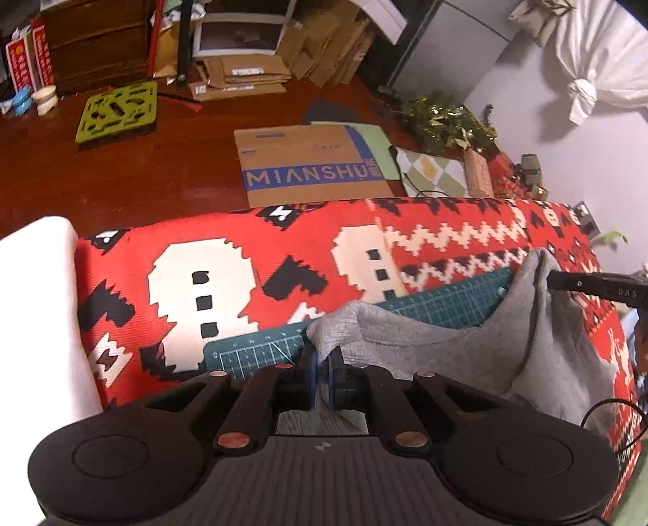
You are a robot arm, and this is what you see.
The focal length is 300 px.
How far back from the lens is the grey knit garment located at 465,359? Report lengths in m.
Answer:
That's 0.196 metres.
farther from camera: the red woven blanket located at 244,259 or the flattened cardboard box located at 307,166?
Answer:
The more distant is the flattened cardboard box.
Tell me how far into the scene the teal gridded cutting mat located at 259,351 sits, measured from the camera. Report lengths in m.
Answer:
It's roughly 0.167 metres from the lens.
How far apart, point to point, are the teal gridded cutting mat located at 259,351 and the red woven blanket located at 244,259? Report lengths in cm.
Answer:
Around 6.1 centimetres, point to point.
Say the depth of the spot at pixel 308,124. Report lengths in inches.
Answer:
Somewhere near 39.5 inches.
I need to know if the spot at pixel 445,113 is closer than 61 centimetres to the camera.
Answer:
no
